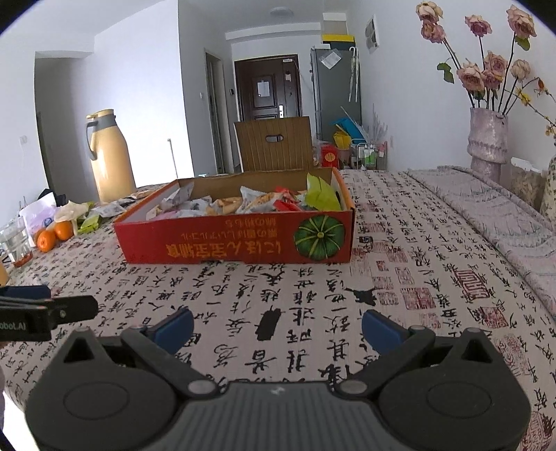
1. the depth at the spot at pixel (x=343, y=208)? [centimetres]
about 32.0 centimetres
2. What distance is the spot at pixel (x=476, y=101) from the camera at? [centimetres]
about 46.5 centimetres
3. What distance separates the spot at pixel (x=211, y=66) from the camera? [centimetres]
about 308.8 centimetres
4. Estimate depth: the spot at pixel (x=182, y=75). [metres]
about 2.225 metres
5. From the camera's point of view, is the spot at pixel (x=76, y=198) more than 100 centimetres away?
yep
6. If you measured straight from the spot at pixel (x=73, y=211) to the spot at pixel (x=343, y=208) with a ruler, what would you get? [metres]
about 0.608 metres
